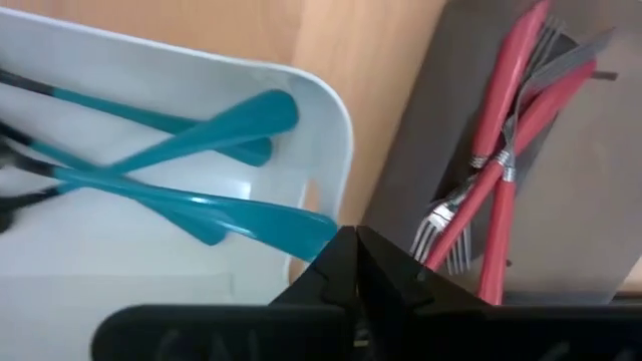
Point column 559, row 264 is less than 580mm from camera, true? yes
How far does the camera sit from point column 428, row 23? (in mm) roughly 185mm
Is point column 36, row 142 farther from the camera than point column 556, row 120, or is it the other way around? point column 556, row 120
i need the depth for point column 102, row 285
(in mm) roughly 182mm
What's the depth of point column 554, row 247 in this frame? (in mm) roughly 305mm
